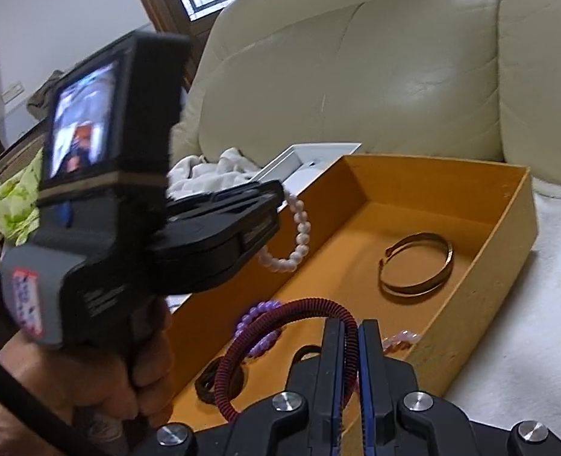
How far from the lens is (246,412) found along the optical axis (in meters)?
0.076

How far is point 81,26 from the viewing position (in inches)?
83.12

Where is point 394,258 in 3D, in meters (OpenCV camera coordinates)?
(0.093, 0.025, 0.293)

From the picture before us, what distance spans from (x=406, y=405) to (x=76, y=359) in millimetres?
113

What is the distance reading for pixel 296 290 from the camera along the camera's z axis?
0.330 meters

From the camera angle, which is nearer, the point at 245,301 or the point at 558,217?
the point at 558,217

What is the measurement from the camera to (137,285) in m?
0.120

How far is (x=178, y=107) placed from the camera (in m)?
0.133

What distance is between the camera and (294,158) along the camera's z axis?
533mm

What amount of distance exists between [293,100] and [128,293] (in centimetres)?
50.3

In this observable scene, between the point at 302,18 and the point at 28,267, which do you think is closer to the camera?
the point at 28,267

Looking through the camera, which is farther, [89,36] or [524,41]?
[89,36]

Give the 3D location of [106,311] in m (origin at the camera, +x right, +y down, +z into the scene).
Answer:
(-0.058, 0.026, 0.109)

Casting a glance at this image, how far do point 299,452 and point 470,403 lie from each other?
15.5 centimetres

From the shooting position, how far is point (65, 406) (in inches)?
4.52

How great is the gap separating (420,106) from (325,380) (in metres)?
0.387

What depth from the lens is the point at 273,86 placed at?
24.18 inches

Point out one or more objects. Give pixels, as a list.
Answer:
- purple bead bracelet (243,326)
- gold bangle (416,265)
